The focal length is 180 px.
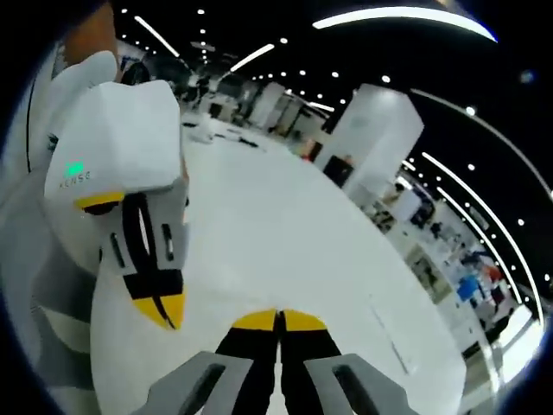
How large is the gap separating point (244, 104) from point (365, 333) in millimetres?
5626

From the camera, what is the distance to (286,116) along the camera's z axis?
4.867 m

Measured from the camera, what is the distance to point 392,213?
6.482 feet

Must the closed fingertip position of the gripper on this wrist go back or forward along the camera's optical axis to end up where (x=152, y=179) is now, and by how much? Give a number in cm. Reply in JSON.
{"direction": "back", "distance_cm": 5.9}

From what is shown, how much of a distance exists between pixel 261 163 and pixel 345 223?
48.9 centimetres

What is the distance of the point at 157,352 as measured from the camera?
141 mm

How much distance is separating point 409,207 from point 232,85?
521.6 centimetres

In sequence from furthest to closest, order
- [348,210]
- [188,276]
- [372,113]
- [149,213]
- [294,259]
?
[372,113] > [348,210] > [294,259] > [188,276] > [149,213]

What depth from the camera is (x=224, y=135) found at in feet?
3.236

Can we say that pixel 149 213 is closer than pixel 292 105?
Yes

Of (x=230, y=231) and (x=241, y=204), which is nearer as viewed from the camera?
(x=230, y=231)

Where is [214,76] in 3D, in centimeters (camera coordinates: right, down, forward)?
(-177.0, -409.8, 376.4)

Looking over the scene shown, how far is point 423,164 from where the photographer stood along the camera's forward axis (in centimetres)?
363.3

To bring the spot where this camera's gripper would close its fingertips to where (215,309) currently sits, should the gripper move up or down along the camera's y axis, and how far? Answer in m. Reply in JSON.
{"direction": "down", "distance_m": 0.075}

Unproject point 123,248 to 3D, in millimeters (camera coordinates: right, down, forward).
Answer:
(-111, 20, 96)

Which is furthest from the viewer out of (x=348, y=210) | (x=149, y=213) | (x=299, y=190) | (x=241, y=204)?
(x=348, y=210)

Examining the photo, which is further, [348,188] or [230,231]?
[348,188]

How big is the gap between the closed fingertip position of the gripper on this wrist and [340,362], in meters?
0.080

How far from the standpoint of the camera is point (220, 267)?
0.302 metres

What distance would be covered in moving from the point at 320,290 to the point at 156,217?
35.7 centimetres

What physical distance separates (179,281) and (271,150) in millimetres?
1226

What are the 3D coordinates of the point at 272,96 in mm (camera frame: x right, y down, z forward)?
(-131, -3654, 4472)

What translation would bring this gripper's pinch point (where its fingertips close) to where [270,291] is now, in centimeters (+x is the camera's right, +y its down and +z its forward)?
(-2.2, 7.3, 18.6)

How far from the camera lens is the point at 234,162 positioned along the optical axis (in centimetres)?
71.5

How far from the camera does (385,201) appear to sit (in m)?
2.202

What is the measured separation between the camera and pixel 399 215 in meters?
1.912

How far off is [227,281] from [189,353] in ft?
0.461
